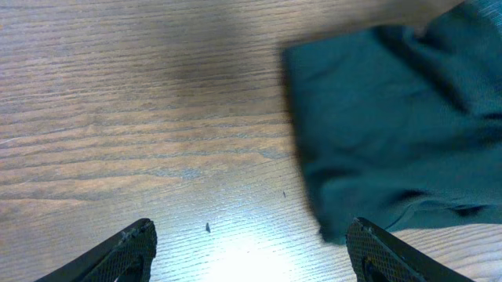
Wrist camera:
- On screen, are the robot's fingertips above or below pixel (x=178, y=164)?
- below
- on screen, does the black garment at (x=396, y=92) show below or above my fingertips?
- above
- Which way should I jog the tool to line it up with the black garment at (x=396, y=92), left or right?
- right
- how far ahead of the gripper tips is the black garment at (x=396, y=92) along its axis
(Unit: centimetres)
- 20 cm
